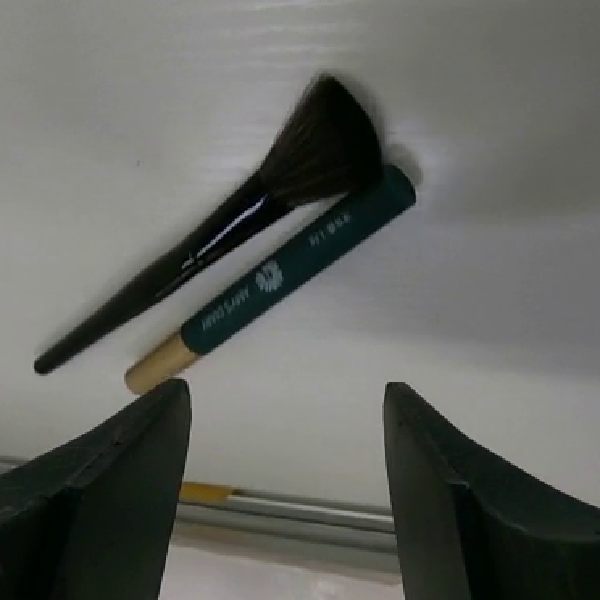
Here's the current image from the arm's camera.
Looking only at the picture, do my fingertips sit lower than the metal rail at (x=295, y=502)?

no

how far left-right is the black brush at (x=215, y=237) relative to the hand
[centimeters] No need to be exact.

left 2 cm

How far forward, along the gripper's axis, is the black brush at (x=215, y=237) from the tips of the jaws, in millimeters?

57 mm

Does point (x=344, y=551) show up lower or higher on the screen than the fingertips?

lower

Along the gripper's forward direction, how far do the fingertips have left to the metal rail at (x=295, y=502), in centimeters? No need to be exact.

3 cm

